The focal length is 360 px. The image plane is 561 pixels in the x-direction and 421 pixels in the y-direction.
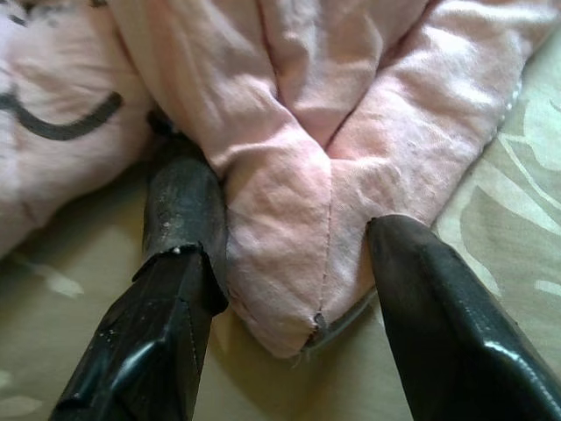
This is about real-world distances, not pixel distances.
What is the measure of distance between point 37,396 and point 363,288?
4.46 inches

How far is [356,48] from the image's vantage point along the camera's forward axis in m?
0.109

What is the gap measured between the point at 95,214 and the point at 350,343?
96 millimetres

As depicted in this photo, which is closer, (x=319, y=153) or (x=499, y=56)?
(x=319, y=153)

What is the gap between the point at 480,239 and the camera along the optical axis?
128 mm

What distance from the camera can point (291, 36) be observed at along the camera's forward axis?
97 millimetres

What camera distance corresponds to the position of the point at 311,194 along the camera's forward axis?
0.097m

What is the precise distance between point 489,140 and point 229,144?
0.105 metres

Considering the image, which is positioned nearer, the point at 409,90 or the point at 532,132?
the point at 409,90

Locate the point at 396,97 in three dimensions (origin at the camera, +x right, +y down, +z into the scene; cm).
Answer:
(4.1, -3.8, 11.8)

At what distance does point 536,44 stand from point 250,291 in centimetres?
14.8

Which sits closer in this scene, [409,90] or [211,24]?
[211,24]

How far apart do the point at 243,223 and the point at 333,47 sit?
0.060 meters

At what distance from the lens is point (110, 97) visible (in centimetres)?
9.8

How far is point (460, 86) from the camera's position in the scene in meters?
0.125

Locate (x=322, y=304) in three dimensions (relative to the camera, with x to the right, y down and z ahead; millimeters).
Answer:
(13, 26, 95)

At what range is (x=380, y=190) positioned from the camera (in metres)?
0.108

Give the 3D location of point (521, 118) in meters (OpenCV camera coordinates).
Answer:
(0.103, -0.038, 0.143)

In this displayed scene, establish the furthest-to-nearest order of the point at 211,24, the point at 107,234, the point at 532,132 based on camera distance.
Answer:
1. the point at 532,132
2. the point at 107,234
3. the point at 211,24

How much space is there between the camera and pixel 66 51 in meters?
0.100

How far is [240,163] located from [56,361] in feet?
0.297

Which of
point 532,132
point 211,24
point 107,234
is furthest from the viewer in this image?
point 532,132

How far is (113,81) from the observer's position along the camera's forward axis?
3.81 inches
